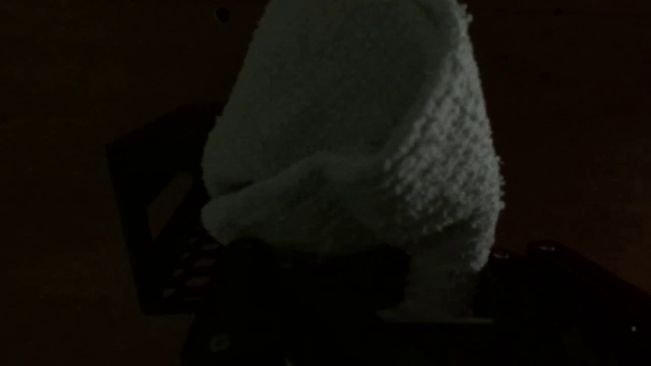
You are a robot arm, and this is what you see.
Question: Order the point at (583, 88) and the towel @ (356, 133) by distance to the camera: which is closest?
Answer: towel @ (356, 133)

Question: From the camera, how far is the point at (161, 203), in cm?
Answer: 29

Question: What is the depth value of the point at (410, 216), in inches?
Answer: 4

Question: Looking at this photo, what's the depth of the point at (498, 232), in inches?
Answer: 13

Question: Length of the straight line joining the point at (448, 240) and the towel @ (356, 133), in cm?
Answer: 4

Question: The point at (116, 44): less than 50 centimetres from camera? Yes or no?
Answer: yes

